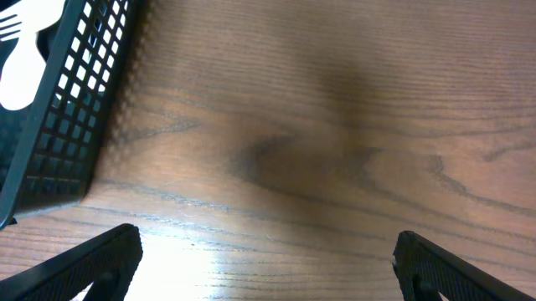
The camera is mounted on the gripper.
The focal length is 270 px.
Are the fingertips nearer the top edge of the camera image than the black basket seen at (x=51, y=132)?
no

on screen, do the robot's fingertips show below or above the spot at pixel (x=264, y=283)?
above

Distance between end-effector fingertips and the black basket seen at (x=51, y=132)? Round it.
14 cm

